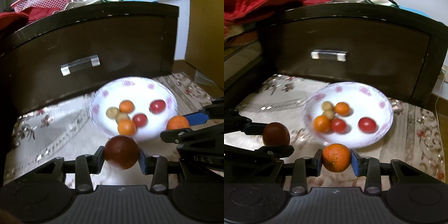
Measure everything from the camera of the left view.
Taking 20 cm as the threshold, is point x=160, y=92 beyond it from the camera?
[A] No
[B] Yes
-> B
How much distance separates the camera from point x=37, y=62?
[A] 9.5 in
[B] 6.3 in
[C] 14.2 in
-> A
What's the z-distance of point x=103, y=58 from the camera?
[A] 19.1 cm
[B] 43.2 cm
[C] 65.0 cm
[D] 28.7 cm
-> D
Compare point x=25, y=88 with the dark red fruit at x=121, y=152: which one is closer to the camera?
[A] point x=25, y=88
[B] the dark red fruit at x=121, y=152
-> B
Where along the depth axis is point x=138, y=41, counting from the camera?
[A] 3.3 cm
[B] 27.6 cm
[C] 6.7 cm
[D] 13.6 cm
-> B
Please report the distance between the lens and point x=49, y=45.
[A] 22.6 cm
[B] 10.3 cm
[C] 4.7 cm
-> A
